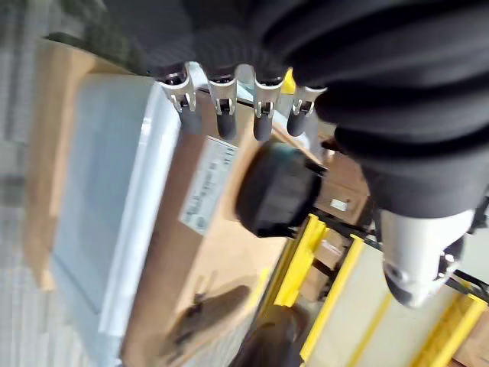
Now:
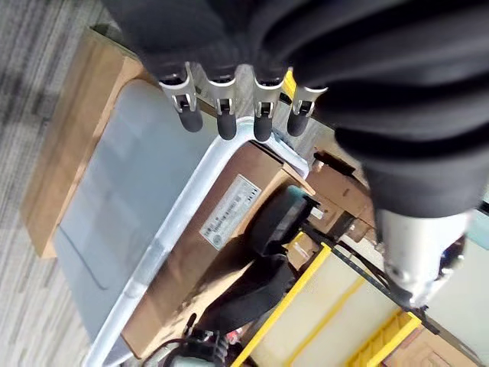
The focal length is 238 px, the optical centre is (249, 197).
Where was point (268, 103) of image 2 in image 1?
on the gripper
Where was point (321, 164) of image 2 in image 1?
[331, 152]
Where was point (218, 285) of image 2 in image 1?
[216, 281]
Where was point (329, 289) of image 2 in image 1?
[372, 284]
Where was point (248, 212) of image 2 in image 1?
[229, 179]
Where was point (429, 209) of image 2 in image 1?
on the gripper
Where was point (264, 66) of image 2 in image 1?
on the gripper
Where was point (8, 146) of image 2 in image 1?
out of view
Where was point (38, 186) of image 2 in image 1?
[27, 216]
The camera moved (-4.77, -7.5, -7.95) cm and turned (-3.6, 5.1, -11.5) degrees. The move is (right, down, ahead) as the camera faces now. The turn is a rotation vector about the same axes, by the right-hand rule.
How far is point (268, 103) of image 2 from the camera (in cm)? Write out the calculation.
In image 1: it moves with the camera, so can't triangulate
Depth: about 14.7 cm
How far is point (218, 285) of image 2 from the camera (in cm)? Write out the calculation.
In image 1: (216, 281)
Lens distortion: small
Without the rotation = (216, 281) rotated by (3.6, -5.1, 11.5) degrees = (180, 256)
Parallax in x = 180 - 218 = -38 px
Pixels from centre = 180 - 249 = -69 px
Depth = (focal length * move right - pixels from centre * move ahead) / parallax = (238 * (-4.77) - (-69) * (-7.95)) / (-38) = (-1135.26 - 548.55) / (-38) = -1683.81 / (-38) = 44.3 cm
